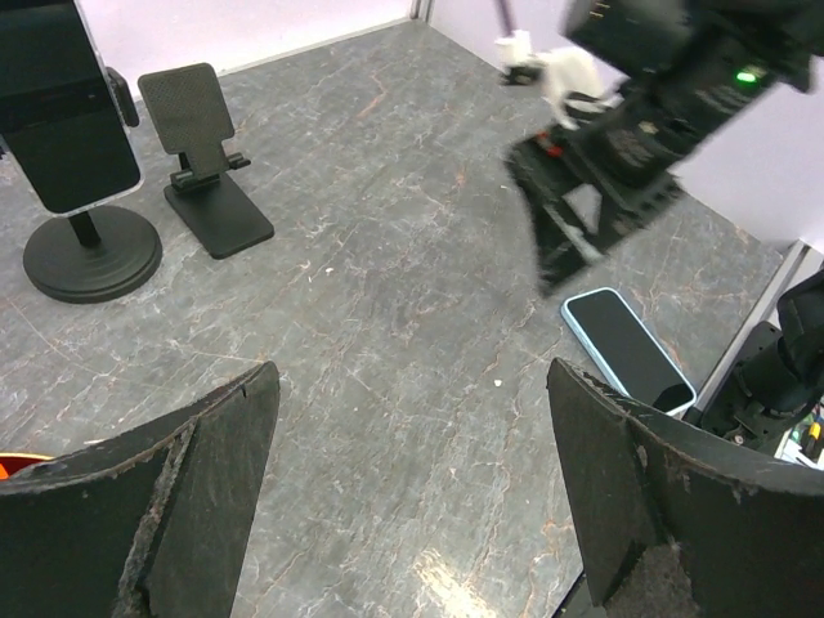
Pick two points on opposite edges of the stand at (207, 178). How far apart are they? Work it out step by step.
True size ≈ 17.1 cm
Opposite edges: (170, 70), (234, 254)
Apparent size = √((234 - 170)² + (254 - 70)²) = 195 px
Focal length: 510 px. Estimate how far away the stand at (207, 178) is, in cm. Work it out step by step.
Distance = focal length · true size / apparent size = 510 · 17.1 / 195 = 44.7 cm
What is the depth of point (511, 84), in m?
0.379
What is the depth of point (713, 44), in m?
0.268
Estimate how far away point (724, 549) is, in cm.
6.3
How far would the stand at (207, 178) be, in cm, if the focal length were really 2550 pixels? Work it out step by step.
Distance = focal length · true size / apparent size = 2550 · 17.1 / 195 = 223.6 cm
